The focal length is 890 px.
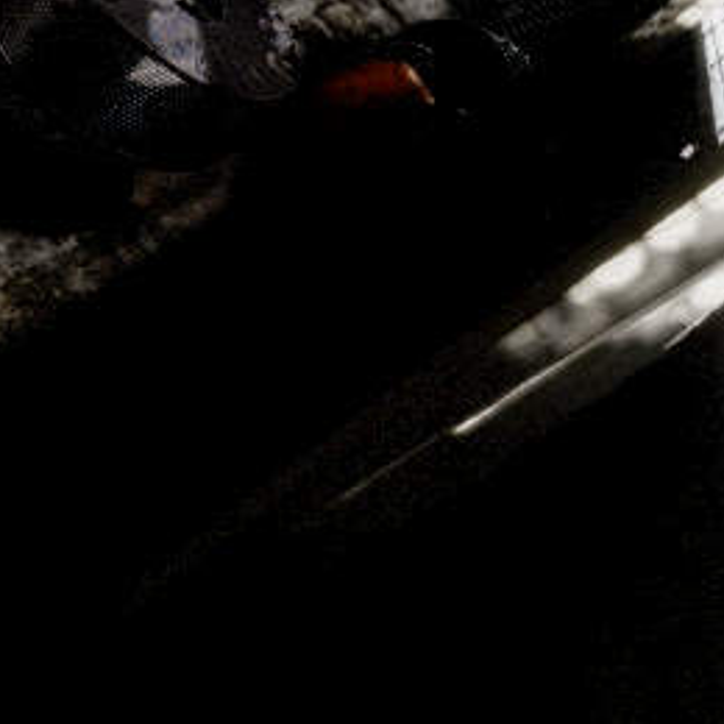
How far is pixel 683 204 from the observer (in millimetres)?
3244

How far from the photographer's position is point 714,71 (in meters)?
8.52

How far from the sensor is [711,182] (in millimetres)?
3186

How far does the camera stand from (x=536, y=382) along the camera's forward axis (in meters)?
3.82

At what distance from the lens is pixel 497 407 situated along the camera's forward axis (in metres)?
3.95

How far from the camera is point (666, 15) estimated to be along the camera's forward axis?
35.4 ft

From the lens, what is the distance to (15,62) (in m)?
6.16

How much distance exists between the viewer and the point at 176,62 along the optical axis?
591cm

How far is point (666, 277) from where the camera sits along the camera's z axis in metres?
3.40
